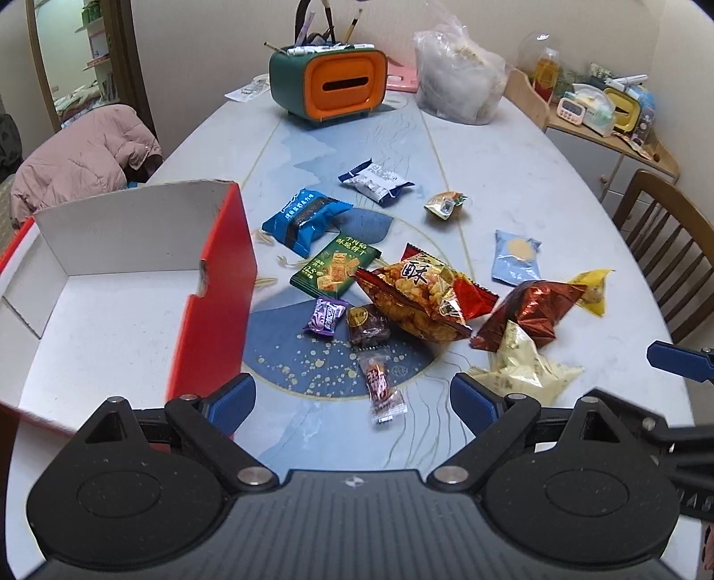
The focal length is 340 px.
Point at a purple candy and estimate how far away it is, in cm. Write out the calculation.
Location: (326, 316)
Edge pixels: (313, 311), (338, 323)
Apparent size = sqrt((338 - 313)**2 + (323 - 311)**2) = 28 px
True size ~ 2.4 cm
Distance from the camera = focal length * true size / apparent size = 340 * 2.4 / 28 = 29.1 cm
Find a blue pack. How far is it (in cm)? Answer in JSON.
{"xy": [306, 219], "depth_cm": 34.7}
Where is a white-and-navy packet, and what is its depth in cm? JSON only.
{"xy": [375, 181], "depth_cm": 41.9}
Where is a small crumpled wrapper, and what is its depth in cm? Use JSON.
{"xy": [444, 205], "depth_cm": 37.1}
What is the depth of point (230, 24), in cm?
72.8
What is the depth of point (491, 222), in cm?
40.5
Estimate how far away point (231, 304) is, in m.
0.25
